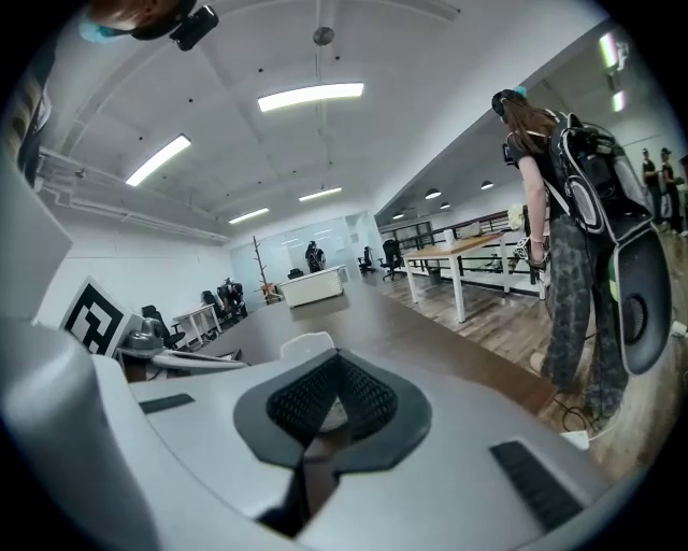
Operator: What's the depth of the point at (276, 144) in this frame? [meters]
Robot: 2.90 m.
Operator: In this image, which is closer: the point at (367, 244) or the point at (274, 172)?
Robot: The point at (274, 172).
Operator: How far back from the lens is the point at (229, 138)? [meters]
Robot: 2.22 m.
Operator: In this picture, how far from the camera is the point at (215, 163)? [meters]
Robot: 2.63 m.
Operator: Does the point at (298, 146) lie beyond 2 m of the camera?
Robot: Yes.
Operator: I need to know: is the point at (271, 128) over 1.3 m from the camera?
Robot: Yes.
